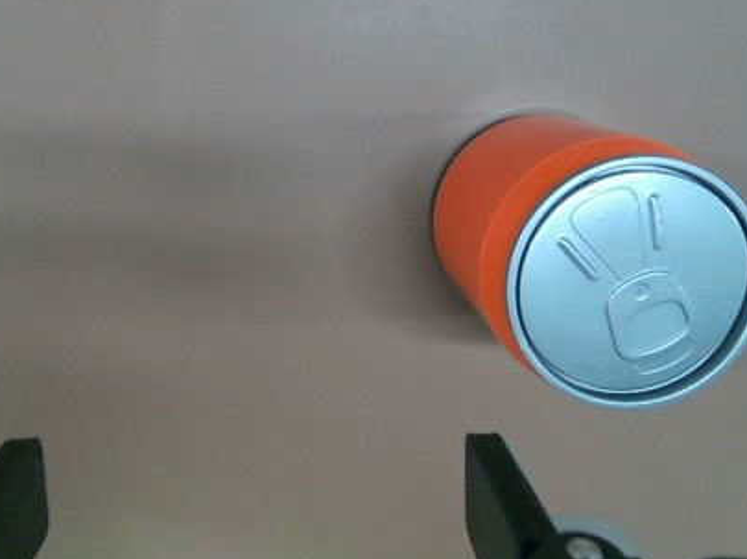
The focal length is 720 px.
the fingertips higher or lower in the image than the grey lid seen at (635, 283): lower
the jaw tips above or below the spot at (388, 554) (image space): above
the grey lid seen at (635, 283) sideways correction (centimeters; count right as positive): +22.5
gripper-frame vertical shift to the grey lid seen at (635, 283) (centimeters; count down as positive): +3.6
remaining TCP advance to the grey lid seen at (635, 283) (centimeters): 28.5
